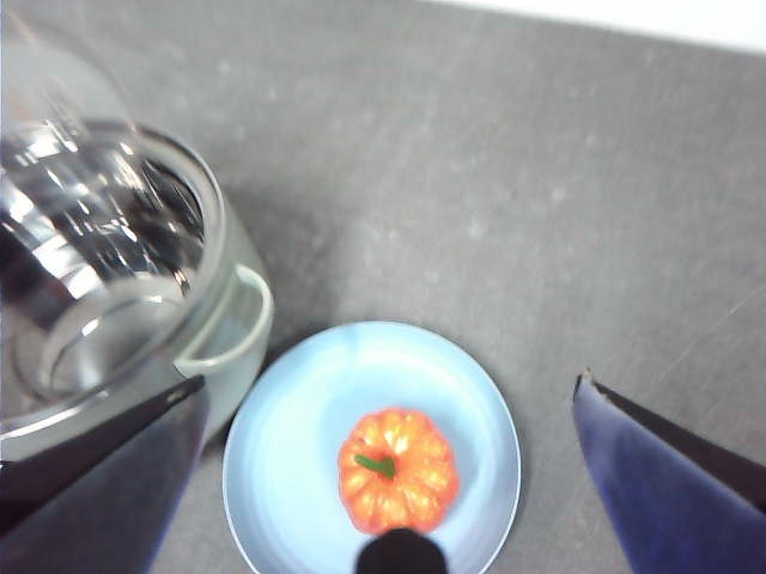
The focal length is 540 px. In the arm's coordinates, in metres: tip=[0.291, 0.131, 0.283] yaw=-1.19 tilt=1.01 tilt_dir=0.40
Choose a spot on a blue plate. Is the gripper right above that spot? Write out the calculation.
Blue plate: pixel (350, 371)
Spot straight below the gripper: (394, 572)
Offset right in the picture: about -0.035 m
Offset up in the picture: about 0.137 m
Picture right, in the arm's axes = (cos(yaw), sin(yaw)) = (cos(-1.19), sin(-1.19)) = (0.372, -0.928)
Picture up, in the arm's axes = (-sin(yaw), cos(yaw)) = (0.928, 0.372)
Move = offset right * picture right + offset up * picture up = -0.035 * (0.372, -0.928) + 0.137 * (0.928, 0.372) = (0.114, 0.083) m
Target = tip + move = (0.291, 0.131) + (0.114, 0.083) = (0.405, 0.214) m
Distance to move = sqrt(0.114^2 + 0.083^2) = 0.141 m
Lined up (within 0.02 m)? 0.141 >= 0.02, so no
